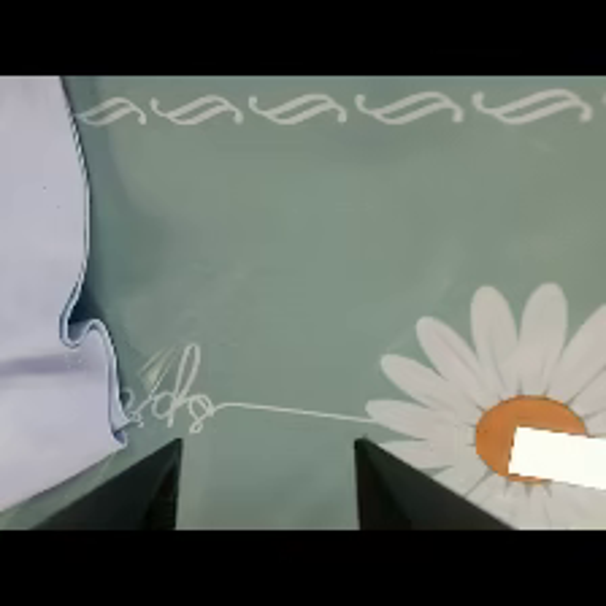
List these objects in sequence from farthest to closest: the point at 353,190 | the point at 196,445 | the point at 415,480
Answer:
the point at 196,445, the point at 353,190, the point at 415,480

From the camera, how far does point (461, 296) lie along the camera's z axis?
0.22 metres

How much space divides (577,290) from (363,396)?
0.295 feet

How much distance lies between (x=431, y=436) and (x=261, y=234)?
10.9 cm

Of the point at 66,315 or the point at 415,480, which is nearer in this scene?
the point at 415,480

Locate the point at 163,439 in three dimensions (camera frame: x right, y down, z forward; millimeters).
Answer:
(-49, 50, 303)

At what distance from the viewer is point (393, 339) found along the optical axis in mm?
240

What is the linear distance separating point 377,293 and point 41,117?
0.476 ft

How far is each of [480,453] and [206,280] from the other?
128mm

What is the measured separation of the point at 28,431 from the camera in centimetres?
32.2

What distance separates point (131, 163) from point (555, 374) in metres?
0.18

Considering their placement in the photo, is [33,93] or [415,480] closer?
[415,480]

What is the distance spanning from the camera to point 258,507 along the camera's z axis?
30.4cm

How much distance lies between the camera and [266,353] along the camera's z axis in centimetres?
26.2

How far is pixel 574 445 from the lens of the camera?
227mm

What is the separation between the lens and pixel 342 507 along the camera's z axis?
0.29m

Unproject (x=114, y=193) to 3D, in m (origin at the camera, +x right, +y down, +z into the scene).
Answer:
(-0.059, -0.057, 0.246)

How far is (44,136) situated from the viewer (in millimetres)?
243

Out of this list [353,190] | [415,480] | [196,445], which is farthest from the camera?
[196,445]

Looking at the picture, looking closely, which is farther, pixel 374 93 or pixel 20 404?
pixel 20 404

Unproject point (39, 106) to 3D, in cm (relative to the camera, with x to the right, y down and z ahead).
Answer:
(-8.6, -8.8, 23.8)

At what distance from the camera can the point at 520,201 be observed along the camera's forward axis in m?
0.20

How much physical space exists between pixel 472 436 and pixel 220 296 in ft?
0.38
